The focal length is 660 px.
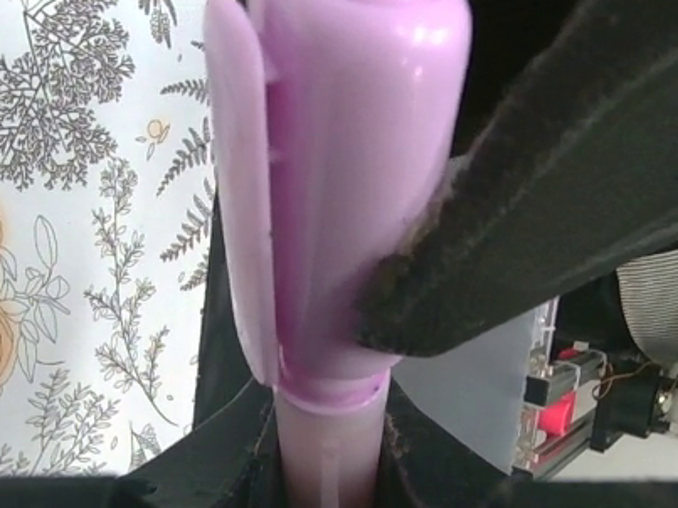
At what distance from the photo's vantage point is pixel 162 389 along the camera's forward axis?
30.6 centimetres

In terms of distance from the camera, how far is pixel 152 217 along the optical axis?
28.8cm

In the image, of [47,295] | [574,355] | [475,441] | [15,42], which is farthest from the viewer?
[574,355]

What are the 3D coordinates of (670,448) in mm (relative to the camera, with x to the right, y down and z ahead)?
(508, 298, 995)

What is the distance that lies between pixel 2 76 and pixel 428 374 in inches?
15.75

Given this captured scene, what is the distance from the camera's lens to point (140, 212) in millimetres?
283

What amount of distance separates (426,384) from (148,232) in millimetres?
320

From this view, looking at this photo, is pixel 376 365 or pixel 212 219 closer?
pixel 376 365

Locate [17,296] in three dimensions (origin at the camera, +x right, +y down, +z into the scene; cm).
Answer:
(-11.9, 1.6, 24.2)

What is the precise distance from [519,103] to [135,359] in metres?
0.268

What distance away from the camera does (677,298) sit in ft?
3.141

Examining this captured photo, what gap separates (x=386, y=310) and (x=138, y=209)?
0.237 metres

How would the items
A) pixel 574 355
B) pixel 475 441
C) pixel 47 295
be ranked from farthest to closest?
1. pixel 574 355
2. pixel 475 441
3. pixel 47 295

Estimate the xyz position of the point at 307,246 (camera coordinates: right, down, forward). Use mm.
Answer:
(-3, -1, 64)

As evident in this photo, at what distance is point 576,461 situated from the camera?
927mm

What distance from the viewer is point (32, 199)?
0.243m

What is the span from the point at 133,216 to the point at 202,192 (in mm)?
40

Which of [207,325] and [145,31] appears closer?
[145,31]

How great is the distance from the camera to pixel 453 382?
589 millimetres

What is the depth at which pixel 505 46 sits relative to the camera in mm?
72

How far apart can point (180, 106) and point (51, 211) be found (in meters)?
0.076

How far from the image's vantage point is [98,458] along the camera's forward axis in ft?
0.922
